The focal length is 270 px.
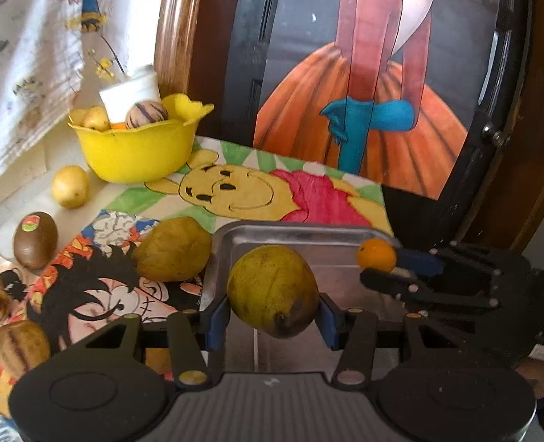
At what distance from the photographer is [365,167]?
0.71 metres

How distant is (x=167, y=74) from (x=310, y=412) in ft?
1.72

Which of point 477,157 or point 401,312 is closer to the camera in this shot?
point 401,312

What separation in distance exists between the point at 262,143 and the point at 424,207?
534mm

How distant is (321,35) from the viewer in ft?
1.73

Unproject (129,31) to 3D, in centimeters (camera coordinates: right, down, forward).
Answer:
(-27.1, -36.8, 36.4)

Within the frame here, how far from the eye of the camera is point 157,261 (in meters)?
0.20

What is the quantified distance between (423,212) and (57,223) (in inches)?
35.59

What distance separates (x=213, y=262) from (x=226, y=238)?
39 mm

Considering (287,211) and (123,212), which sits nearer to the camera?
(123,212)

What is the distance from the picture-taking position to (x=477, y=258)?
0.18 metres

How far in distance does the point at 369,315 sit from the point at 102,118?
388 millimetres

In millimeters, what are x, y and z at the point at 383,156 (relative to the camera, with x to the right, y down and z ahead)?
(306, -180, 685)

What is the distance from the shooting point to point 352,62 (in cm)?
55.9

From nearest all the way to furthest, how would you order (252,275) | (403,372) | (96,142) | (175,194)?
(403,372) < (252,275) < (96,142) < (175,194)

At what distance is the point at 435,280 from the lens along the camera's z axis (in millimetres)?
211

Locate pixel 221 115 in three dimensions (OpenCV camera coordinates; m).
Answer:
(-0.135, -0.283, 0.673)

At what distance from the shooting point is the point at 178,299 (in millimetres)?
212

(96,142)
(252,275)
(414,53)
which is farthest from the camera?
(414,53)

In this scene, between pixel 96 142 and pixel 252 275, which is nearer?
pixel 252 275

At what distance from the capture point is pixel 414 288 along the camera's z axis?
0.552 feet

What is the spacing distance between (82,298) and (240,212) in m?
0.21

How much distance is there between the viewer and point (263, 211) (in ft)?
1.14
